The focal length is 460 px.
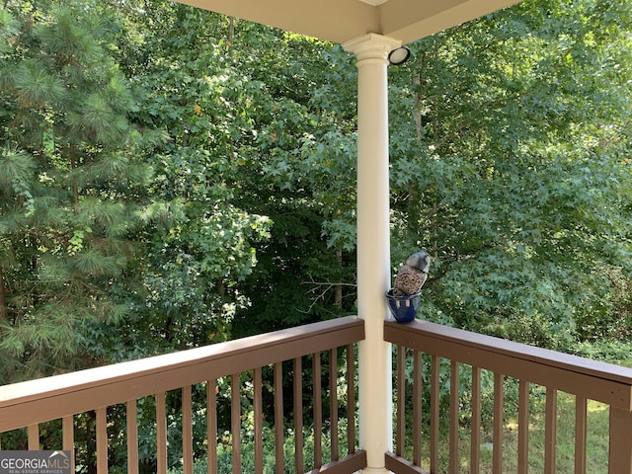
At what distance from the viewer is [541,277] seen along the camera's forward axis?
402 centimetres

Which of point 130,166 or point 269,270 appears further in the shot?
point 269,270

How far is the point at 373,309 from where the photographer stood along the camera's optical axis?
2.28m

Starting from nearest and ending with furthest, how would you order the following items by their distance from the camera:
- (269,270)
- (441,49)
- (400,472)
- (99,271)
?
(400,472)
(99,271)
(441,49)
(269,270)

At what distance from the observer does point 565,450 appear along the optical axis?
3.82 m

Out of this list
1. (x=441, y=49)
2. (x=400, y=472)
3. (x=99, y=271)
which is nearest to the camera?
(x=400, y=472)

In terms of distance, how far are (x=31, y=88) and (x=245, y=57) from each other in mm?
2199

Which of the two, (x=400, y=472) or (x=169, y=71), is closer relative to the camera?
(x=400, y=472)

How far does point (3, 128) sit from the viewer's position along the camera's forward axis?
3711mm

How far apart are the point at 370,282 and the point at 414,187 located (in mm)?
2348

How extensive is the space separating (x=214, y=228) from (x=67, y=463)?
9.21ft

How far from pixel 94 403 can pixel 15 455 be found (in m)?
0.40

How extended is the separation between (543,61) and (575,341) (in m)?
3.26

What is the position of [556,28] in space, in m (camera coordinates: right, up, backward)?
(2.08, 1.80, -3.98)

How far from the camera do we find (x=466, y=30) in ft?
14.7

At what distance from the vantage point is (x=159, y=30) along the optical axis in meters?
4.92

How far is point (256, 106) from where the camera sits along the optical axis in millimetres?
4734

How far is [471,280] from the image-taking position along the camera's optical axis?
4086 millimetres

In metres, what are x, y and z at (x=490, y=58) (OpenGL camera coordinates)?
(1.69, 1.72, -4.46)

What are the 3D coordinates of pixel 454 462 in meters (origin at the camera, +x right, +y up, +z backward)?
(0.58, -0.95, -1.94)

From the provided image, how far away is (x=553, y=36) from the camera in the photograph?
405 cm

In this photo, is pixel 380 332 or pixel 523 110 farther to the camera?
pixel 523 110

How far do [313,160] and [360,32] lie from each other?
1.89 m
